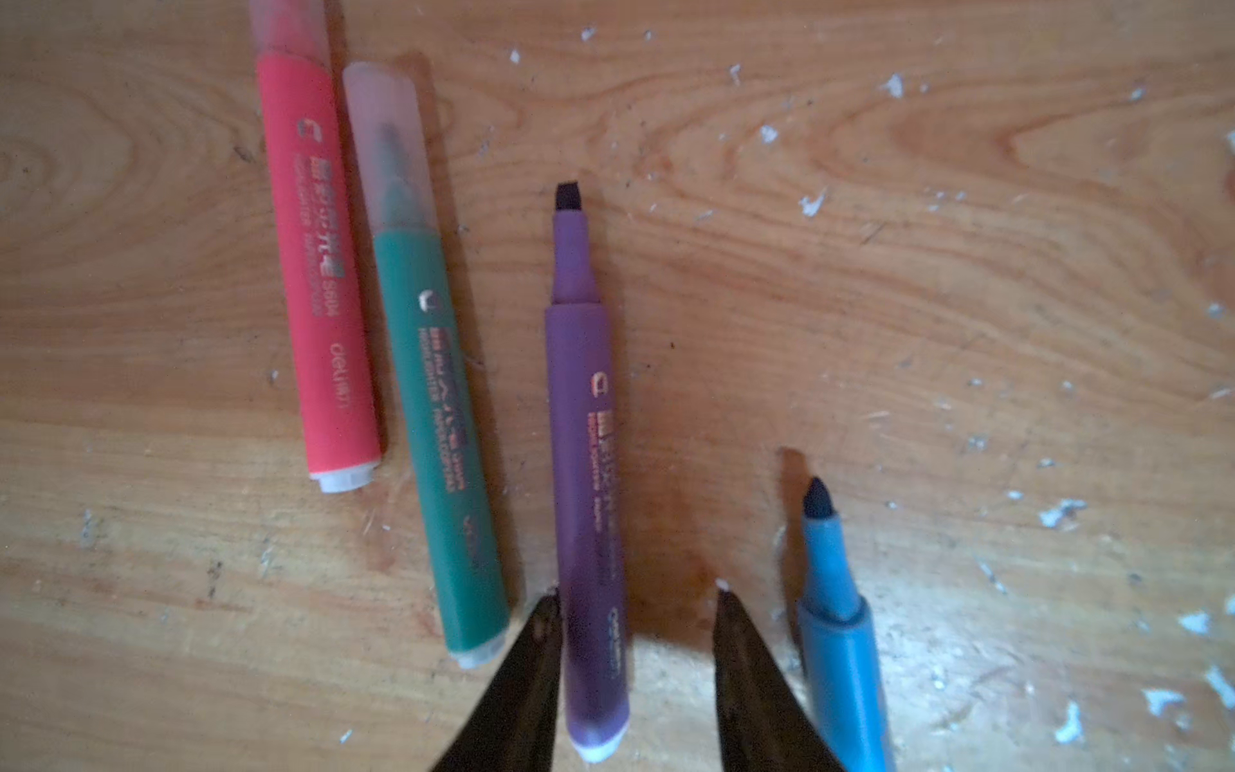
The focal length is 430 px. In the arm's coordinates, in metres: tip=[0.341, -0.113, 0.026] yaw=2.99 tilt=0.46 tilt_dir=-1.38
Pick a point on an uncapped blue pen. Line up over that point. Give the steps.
Uncapped blue pen: pixel (832, 602)
Spot straight below the gripper: (627, 608)
Error right in the image ≈ 0.044 m
Error up in the image ≈ 0.006 m
Image right, in the arm's axes = (cos(yaw), sin(yaw)) = (cos(2.99), sin(2.99)) = (-0.989, 0.151)
Image up, in the arm's axes = (-sin(yaw), cos(yaw)) = (-0.151, -0.989)
Move = error right × image right + error up × image up = 0.044 × (-0.989, 0.151) + 0.006 × (-0.151, -0.989) = (-0.044, 0.001) m
New position = tip + move = (0.341, -0.113) + (-0.044, 0.001) = (0.297, -0.112) m
Distance to move = √((-0.044)² + 0.001²) = 0.044 m
Already lined up (within 0.02 m)? 0.044 ≥ 0.02, so no
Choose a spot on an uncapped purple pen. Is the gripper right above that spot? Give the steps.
Uncapped purple pen: pixel (585, 435)
Spot straight below the gripper: (627, 608)
Error right in the image ≈ -0.009 m
Error up in the image ≈ 0.038 m
Image right, in the arm's axes = (cos(yaw), sin(yaw)) = (cos(2.99), sin(2.99)) = (-0.989, 0.151)
Image up, in the arm's axes = (-sin(yaw), cos(yaw)) = (-0.151, -0.989)
Move = error right × image right + error up × image up = -0.009 × (-0.989, 0.151) + 0.038 × (-0.151, -0.989) = (0.003, -0.039) m
New position = tip + move = (0.341, -0.113) + (0.003, -0.039) = (0.344, -0.152) m
Distance to move = √(0.003² + (-0.039)²) = 0.039 m
Lined up (within 0.02 m)? 0.039 ≥ 0.02, so no
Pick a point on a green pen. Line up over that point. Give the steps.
Green pen: pixel (441, 435)
Spot straight below the gripper: (627, 608)
Error right in the image ≈ -0.045 m
Error up in the image ≈ 0.037 m
Image right, in the arm's axes = (cos(yaw), sin(yaw)) = (cos(2.99), sin(2.99)) = (-0.989, 0.151)
Image up, in the arm's axes = (-sin(yaw), cos(yaw)) = (-0.151, -0.989)
Move = error right × image right + error up × image up = -0.045 × (-0.989, 0.151) + 0.037 × (-0.151, -0.989) = (0.039, -0.043) m
New position = tip + move = (0.341, -0.113) + (0.039, -0.043) = (0.380, -0.156) m
Distance to move = √(0.039² + (-0.043)²) = 0.058 m
Already lined up (within 0.02 m)? 0.058 ≥ 0.02, so no
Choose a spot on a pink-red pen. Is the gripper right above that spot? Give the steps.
Pink-red pen: pixel (320, 280)
Spot straight below the gripper: (627, 608)
Error right in the image ≈ -0.076 m
Error up in the image ≈ 0.071 m
Image right, in the arm's axes = (cos(yaw), sin(yaw)) = (cos(2.99), sin(2.99)) = (-0.989, 0.151)
Image up, in the arm's axes = (-sin(yaw), cos(yaw)) = (-0.151, -0.989)
Move = error right × image right + error up × image up = -0.076 × (-0.989, 0.151) + 0.071 × (-0.151, -0.989) = (0.064, -0.082) m
New position = tip + move = (0.341, -0.113) + (0.064, -0.082) = (0.405, -0.195) m
Distance to move = √(0.064² + (-0.082)²) = 0.104 m
Lined up (within 0.02 m)? 0.104 ≥ 0.02, so no
